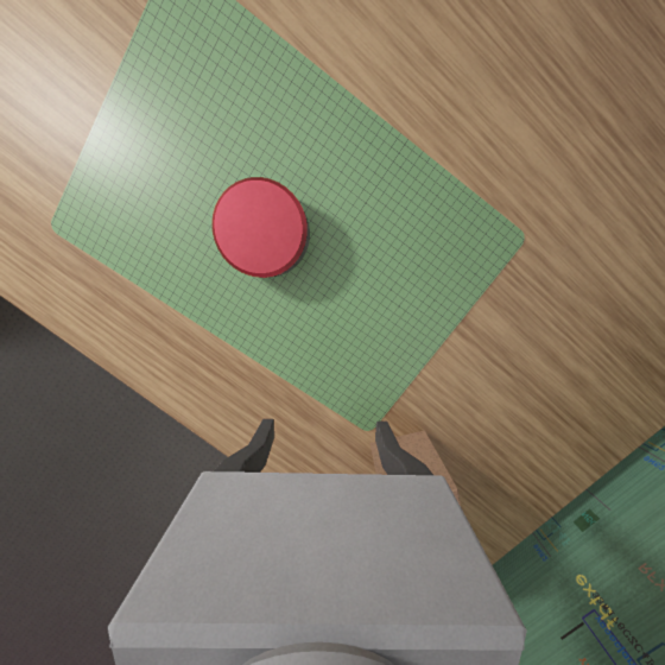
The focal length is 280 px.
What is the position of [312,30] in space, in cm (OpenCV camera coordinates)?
(-1.7, -26.3, 24.2)

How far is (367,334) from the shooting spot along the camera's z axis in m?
0.298

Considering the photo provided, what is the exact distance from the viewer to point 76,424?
1.319 m

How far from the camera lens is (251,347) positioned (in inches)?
11.89

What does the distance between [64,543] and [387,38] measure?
7.726 ft

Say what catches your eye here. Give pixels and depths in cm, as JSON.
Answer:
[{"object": "can", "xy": [260, 227], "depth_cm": 24.2}]

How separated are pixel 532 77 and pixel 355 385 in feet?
1.085

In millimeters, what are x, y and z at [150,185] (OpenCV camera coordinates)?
(-177, -142, 269)

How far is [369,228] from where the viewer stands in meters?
0.275

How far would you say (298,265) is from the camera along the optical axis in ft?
0.928

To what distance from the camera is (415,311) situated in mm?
292

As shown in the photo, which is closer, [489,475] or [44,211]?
[44,211]

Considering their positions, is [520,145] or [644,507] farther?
[644,507]

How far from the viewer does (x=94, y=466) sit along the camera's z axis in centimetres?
136.6

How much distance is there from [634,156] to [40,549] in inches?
101.25

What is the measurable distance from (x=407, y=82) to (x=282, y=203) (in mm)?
160

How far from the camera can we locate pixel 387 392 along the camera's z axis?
0.312 metres

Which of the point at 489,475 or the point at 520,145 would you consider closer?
the point at 520,145
